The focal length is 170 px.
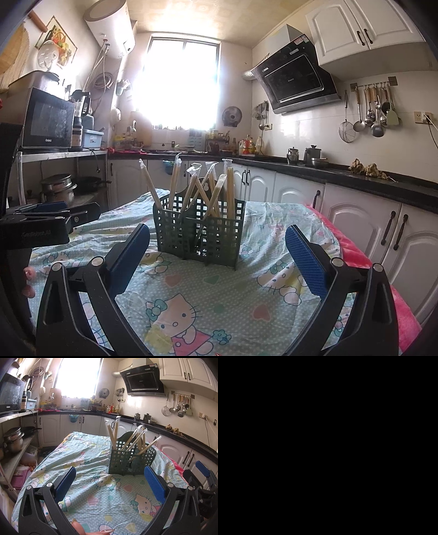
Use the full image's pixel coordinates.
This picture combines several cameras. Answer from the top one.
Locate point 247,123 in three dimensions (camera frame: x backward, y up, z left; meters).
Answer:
(-2.307, 0.809, -0.425)

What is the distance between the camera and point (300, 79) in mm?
1133

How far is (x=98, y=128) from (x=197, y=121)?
4.268ft

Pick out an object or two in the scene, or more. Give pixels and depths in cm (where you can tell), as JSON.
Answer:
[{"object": "chopsticks", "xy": [230, 183], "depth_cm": 34.6}, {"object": "microwave", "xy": [46, 120]}]

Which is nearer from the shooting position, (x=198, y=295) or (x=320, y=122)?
(x=198, y=295)

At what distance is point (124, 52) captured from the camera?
1.314 metres

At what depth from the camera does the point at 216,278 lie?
263 mm

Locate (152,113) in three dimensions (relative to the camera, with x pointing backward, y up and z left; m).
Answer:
(-1.996, 0.881, 0.866)

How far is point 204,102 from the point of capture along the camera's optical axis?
2.181 m

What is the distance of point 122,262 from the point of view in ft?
0.222

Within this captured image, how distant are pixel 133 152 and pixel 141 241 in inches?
63.08

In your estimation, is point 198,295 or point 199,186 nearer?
point 198,295

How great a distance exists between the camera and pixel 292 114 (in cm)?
153.1

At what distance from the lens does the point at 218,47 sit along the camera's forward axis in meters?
2.126

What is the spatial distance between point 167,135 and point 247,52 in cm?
193.5

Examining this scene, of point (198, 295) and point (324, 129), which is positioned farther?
point (324, 129)

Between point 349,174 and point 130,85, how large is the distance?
242.7 centimetres

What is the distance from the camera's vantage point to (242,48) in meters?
2.165
